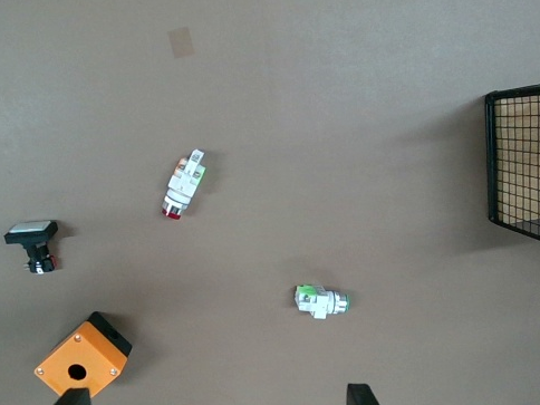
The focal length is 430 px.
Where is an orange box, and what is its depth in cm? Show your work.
Pixel: (90, 358)
Edge pixels: (63, 340), (107, 384)
Size in pixels = sqrt((107 - 63)^2 + (384 - 340)^2) = 62 px
Real size: about 7.4 cm
Depth = focal length * real size / size in pixels = 430 * 7.4 / 62 = 51.3 cm
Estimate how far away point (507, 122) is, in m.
0.49
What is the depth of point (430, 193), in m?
0.53
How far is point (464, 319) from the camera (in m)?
0.57
